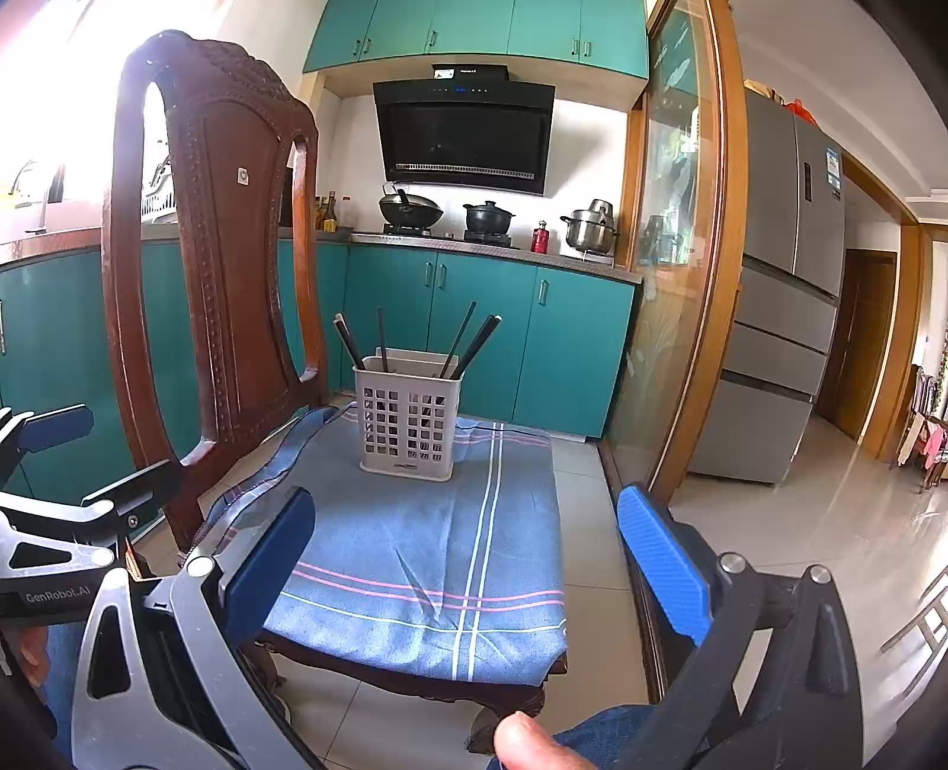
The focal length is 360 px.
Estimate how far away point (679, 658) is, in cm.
54.2
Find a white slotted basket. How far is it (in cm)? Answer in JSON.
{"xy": [406, 407], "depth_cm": 47.1}
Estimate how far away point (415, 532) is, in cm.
39.7
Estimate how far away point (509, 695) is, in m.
0.235
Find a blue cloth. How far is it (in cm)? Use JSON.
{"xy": [422, 578], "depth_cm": 32.8}
